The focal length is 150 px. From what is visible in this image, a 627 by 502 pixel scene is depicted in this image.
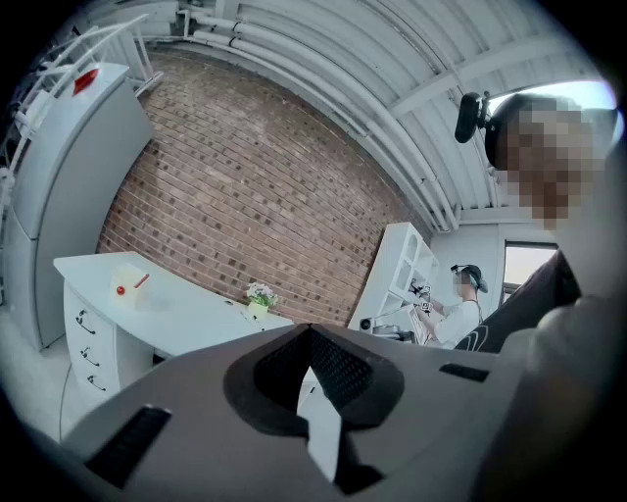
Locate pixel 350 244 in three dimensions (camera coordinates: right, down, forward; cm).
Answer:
(35.0, -5.2, 135.0)

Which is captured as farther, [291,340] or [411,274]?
[411,274]

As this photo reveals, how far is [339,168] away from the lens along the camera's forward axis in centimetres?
127.5

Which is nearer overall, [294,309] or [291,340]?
[291,340]

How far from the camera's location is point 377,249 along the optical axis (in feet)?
5.037

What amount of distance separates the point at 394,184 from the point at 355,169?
28.02 inches

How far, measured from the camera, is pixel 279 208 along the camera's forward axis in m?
1.040

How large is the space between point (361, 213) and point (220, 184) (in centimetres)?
124.5

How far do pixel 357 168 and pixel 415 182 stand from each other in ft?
2.635

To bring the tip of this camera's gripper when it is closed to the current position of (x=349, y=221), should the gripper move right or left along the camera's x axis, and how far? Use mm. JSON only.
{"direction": "right", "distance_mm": 333}

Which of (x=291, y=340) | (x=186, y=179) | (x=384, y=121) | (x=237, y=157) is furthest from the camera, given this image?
(x=384, y=121)

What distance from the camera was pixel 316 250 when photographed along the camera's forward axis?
1192 mm

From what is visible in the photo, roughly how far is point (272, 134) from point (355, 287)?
1546 millimetres

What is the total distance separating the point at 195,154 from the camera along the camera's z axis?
0.745 m

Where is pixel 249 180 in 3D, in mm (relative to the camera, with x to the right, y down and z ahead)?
(-442, -485, 931)

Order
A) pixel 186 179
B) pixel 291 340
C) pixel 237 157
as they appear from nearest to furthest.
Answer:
pixel 291 340 → pixel 186 179 → pixel 237 157

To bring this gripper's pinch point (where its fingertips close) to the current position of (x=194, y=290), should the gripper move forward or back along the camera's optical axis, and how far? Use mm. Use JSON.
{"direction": "forward", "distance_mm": 593}

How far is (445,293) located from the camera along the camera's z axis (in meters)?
1.692

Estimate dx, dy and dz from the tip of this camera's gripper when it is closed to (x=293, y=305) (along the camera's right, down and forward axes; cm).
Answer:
(-15.9, 38.3, 100.8)

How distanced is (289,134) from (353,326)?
5.823 ft

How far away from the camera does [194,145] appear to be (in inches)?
28.78

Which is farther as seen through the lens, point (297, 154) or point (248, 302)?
point (297, 154)

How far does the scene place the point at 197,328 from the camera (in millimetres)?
428

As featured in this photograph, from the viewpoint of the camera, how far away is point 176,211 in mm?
727

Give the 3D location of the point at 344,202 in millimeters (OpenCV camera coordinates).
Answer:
(292, -441, 1307)

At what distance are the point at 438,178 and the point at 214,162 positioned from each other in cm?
225.6

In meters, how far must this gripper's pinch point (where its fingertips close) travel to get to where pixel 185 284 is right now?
0.972
